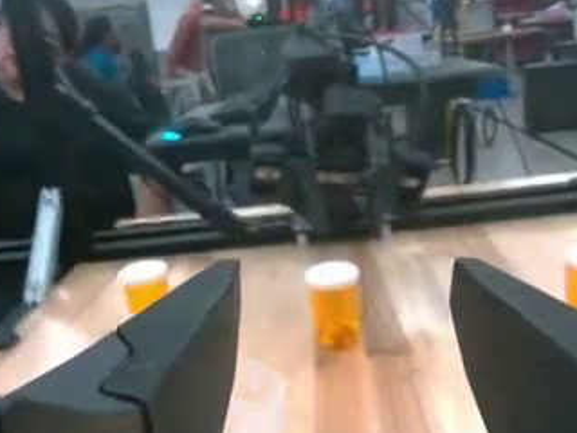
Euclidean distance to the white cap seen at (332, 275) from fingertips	39.7 centimeters
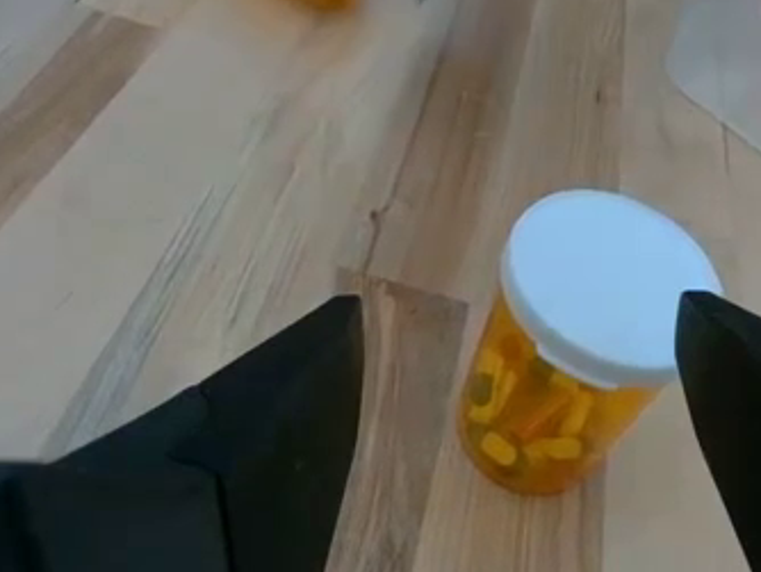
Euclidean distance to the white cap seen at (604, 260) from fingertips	5.0 centimeters
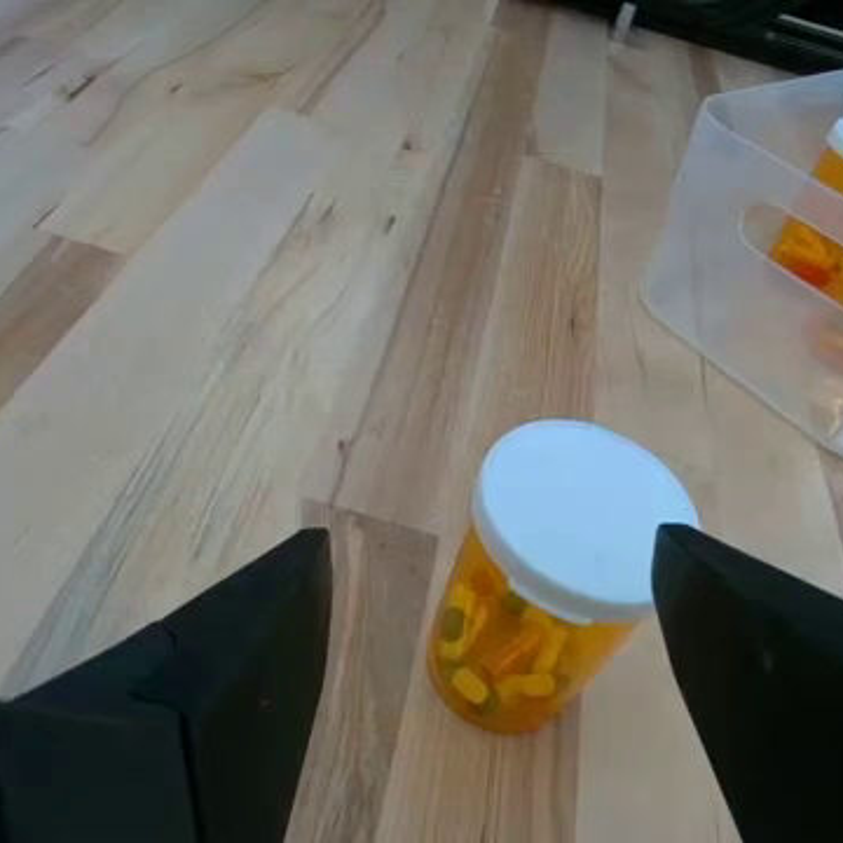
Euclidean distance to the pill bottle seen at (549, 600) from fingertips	3.8 centimeters
